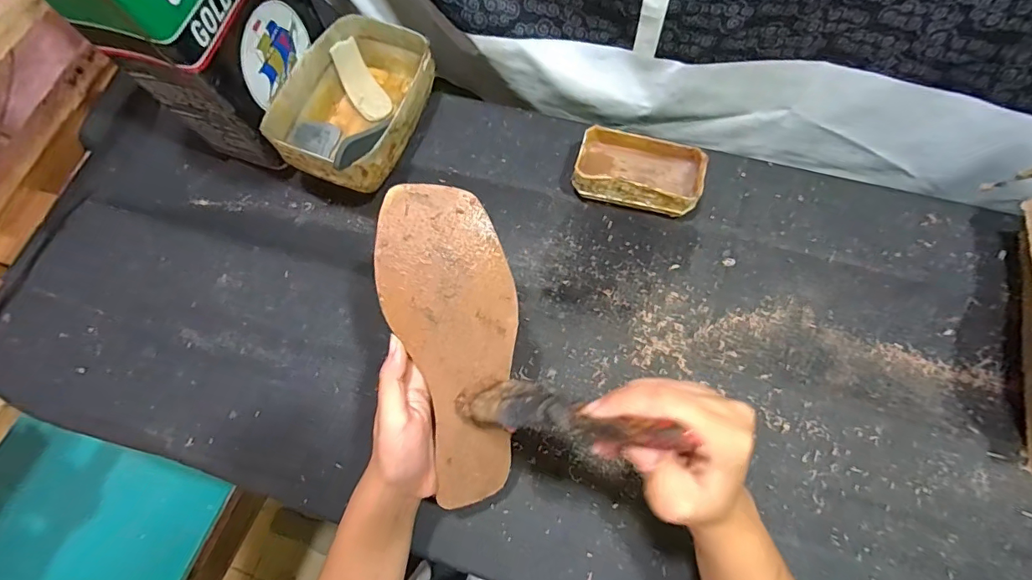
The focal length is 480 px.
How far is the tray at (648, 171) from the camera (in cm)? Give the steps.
Edges: (576, 158), (703, 186)
Actual size ≈ 13.6 cm
Size in the image = sqrt((703 - 576)^2 + (186 - 158)^2) = 130 px
Depth = focal length * actual size / size in the image = 480 * 13.6 / 130 = 50.2 cm
